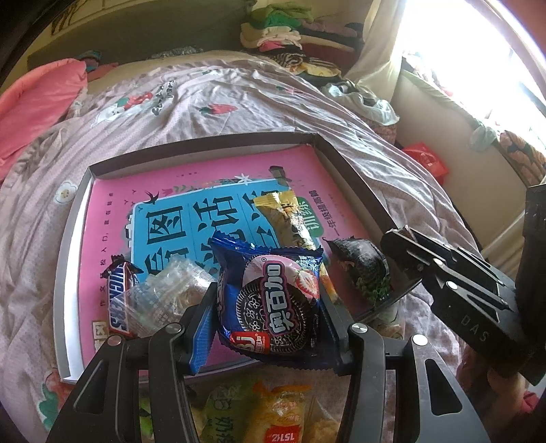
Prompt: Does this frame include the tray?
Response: yep

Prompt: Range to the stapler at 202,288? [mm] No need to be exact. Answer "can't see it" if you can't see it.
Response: can't see it

